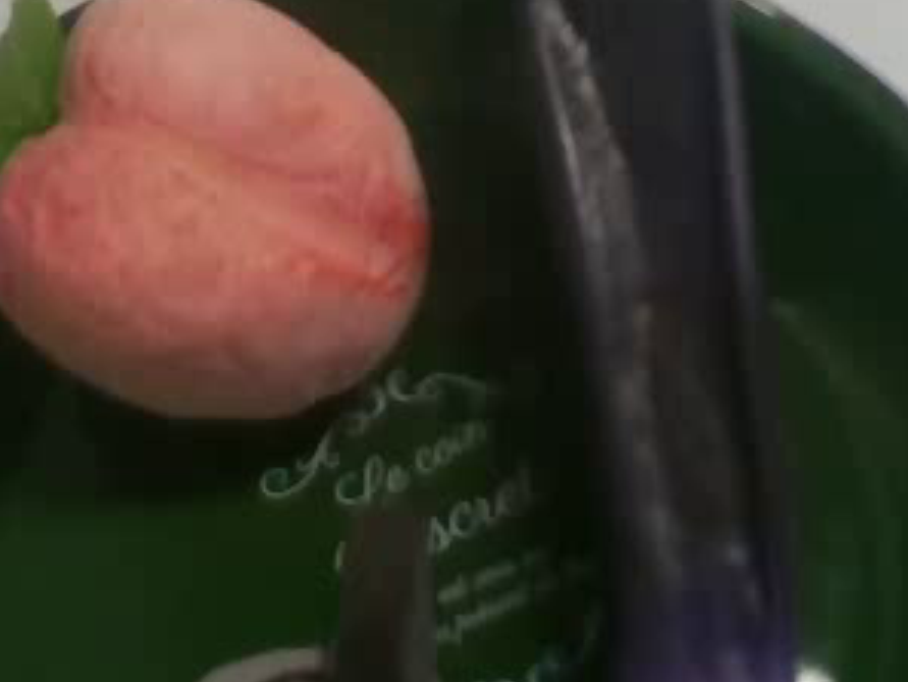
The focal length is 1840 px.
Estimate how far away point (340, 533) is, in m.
0.315
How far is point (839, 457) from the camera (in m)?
0.319
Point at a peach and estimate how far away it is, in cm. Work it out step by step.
Position in the image: (212, 240)
Opposite edges: (122, 400), (314, 38)
Size in pixels = √((314 − 122)² + (400 − 38)²) = 410 px
True size ≈ 6.8 cm
Distance from the camera = focal length × true size ÷ size in pixels = 1840 × 6.8 ÷ 410 = 30.5 cm
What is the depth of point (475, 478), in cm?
31.9
